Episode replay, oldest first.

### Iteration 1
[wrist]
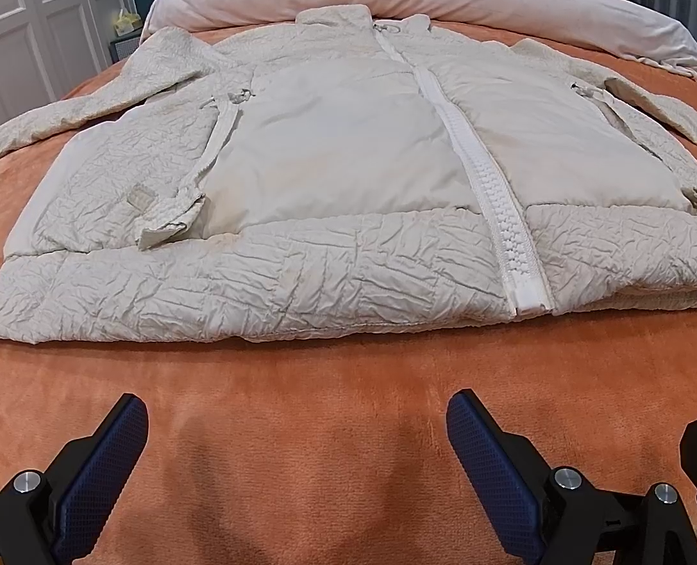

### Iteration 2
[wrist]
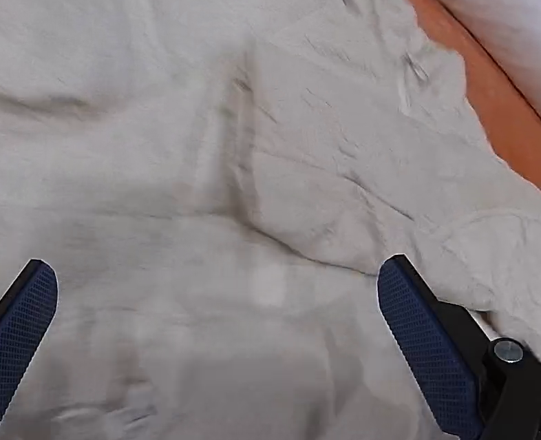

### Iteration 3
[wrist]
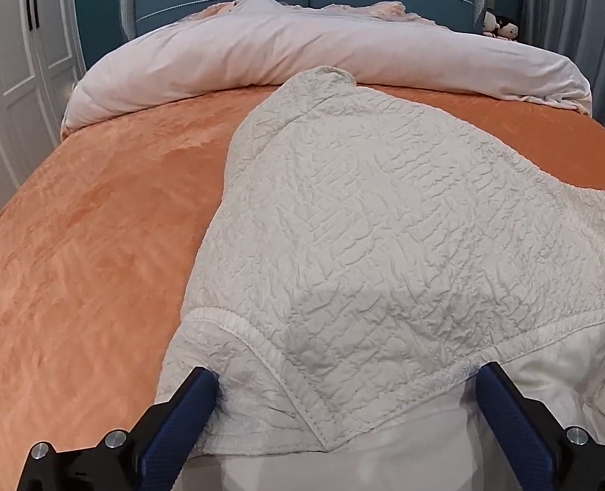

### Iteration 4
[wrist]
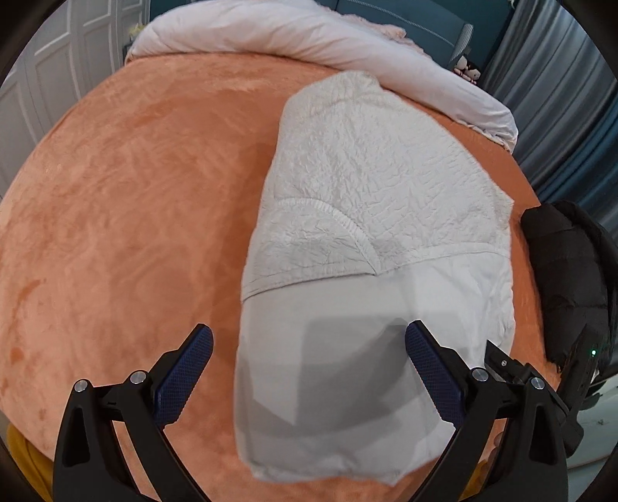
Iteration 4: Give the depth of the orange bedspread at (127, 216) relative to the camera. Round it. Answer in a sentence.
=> The orange bedspread at (127, 216) appears at a camera distance of 22 cm.
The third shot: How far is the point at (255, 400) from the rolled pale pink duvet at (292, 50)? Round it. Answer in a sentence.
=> The estimated distance from the rolled pale pink duvet at (292, 50) to the point at (255, 400) is 77 cm.
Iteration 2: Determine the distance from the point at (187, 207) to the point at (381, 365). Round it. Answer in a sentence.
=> A straight line from the point at (187, 207) to the point at (381, 365) would be 12 cm long.
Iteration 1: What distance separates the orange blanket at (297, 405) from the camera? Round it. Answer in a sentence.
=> The depth of the orange blanket at (297, 405) is 13 cm.
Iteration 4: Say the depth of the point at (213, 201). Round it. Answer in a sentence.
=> The distance from the camera to the point at (213, 201) is 26 cm.
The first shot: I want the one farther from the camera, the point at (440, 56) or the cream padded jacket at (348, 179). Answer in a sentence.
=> From the camera's viewpoint, the farther of the point at (440, 56) and the cream padded jacket at (348, 179) is the point at (440, 56).
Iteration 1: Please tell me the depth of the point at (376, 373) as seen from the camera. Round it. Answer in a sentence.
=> In camera coordinates, the point at (376, 373) has a depth of 14 cm.
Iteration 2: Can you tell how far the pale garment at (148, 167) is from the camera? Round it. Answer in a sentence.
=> Relative to the camera, the pale garment at (148, 167) sits at a depth of 19 cm.
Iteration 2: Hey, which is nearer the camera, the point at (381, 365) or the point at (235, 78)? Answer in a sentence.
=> Between the point at (381, 365) and the point at (235, 78), the lens is nearest to the point at (381, 365).
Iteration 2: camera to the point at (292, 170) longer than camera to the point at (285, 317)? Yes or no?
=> yes
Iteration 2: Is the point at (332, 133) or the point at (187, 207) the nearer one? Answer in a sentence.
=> Between the point at (332, 133) and the point at (187, 207), the one closer to the camera is the point at (187, 207).
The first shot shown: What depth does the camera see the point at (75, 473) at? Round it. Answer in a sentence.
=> The camera sees the point at (75, 473) at a depth of 6 cm.
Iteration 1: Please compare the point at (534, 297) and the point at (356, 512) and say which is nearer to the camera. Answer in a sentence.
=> Looking at the point at (534, 297) and the point at (356, 512), what sits nearer the lens is the point at (356, 512).
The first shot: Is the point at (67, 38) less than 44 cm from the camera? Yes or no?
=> no
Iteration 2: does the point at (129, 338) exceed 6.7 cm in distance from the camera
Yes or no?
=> yes
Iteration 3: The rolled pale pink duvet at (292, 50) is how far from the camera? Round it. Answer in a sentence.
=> The z-distance from the camera to the rolled pale pink duvet at (292, 50) is 67 cm.
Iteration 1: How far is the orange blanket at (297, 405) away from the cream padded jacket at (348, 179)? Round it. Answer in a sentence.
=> The real-world distance between the orange blanket at (297, 405) and the cream padded jacket at (348, 179) is approximately 9 cm.
